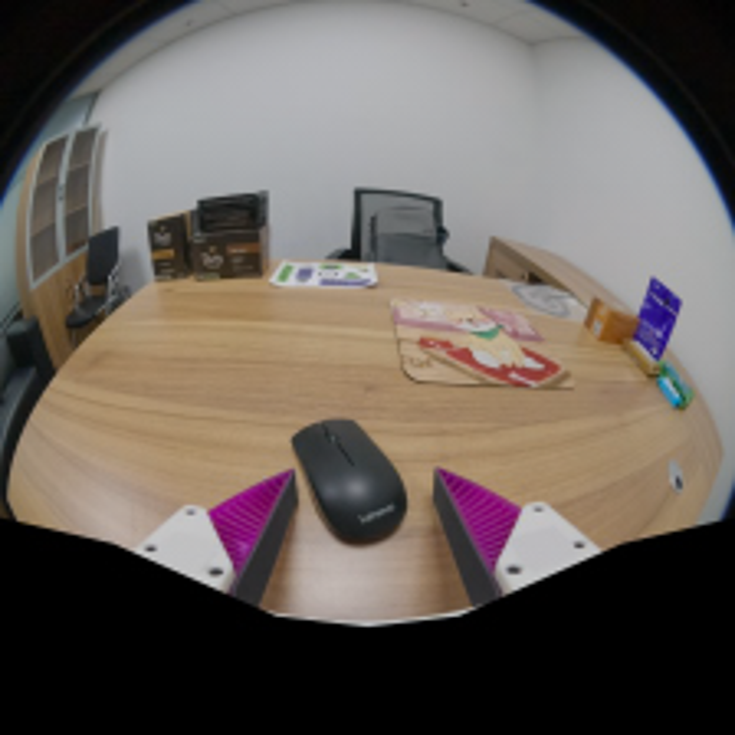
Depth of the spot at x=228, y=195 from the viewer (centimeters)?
41.1
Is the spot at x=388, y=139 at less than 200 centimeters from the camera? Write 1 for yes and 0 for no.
1
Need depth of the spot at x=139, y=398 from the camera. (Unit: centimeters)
23.8
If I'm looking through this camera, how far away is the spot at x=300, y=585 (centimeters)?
13.7
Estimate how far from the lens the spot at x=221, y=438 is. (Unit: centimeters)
22.2
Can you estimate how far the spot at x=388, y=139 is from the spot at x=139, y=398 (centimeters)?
170.7
